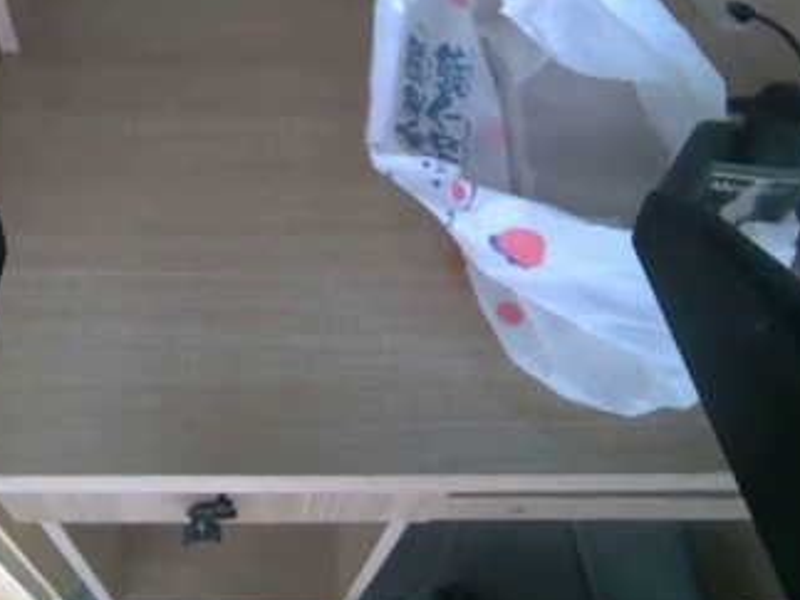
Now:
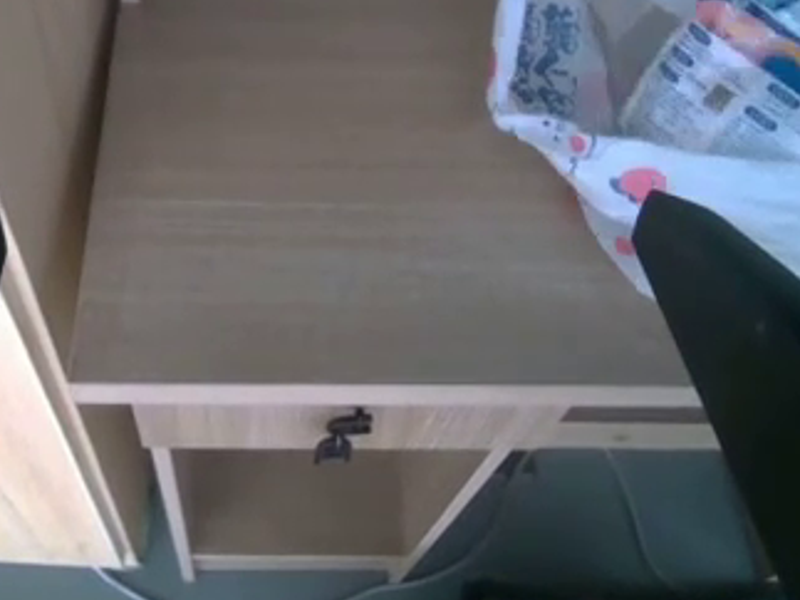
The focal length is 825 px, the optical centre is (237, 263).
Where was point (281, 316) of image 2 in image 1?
[136, 397]
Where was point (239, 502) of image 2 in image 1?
[162, 551]
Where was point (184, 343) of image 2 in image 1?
[29, 429]
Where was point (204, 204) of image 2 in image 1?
[66, 272]
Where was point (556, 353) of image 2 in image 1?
[427, 435]
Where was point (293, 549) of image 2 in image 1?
[224, 596]
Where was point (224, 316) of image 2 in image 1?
[75, 397]
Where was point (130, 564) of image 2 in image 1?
out of view
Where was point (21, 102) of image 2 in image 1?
out of view
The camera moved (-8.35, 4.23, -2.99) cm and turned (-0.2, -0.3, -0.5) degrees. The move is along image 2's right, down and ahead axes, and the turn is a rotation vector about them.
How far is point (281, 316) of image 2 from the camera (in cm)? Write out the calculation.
Match in image 1: (136, 397)
Lens distortion: small
With the camera's turn undone = (136, 397) rotated by (0.2, 0.3, 0.5) degrees = (139, 393)
Shift in x = 139 - 281 = -142 px
Pixels from centre = 139 - 237 = -98 px
Depth = (focal length · move right - pixels from centre · move ahead) / shift = (825 · (-8.35) - (-98) · (-2.99)) / (-142) = (-6888.75 - 293.02) / (-142) = -7181.77 / (-142) = 50.6 cm
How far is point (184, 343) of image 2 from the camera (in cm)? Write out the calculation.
Match in image 1: (29, 429)
Lens distortion: small
With the camera's turn undone = (29, 429) rotated by (0.2, 0.3, 0.5) degrees = (32, 424)
Shift in x = 32 - 184 = -152 px
Pixels from centre = 32 - 237 = -205 px
Depth = (focal length · move right - pixels from centre · move ahead) / shift = (825 · (-8.35) - (-205) · (-2.99)) / (-152) = (-6888.75 - 612.95) / (-152) = -7501.7 / (-152) = 49.4 cm
